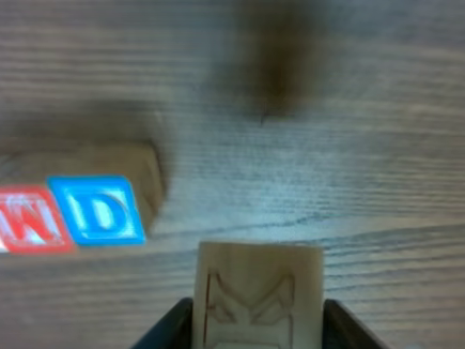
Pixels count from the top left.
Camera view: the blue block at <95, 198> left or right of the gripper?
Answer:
Going by the photo, left.
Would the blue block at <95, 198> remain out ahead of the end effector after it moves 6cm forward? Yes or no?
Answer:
no
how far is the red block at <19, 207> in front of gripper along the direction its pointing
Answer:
About 0.042m along the axis.
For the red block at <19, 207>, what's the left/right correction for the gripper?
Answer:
0.089m left, approximately.
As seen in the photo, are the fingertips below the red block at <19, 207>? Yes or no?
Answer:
Yes.
